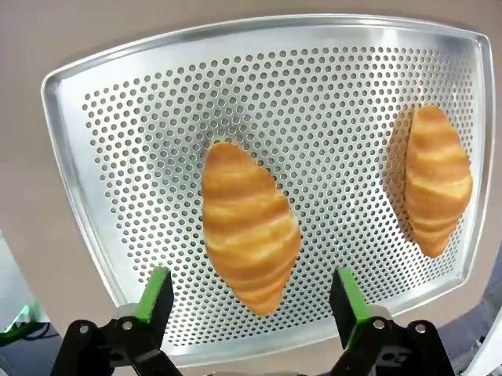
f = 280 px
Considering only the image's vertical axis, to reach the perforated tray at [316, 93], which way does the bread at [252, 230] need to move? up
Is the width of the bread larger than 10 cm? (Y/N) N
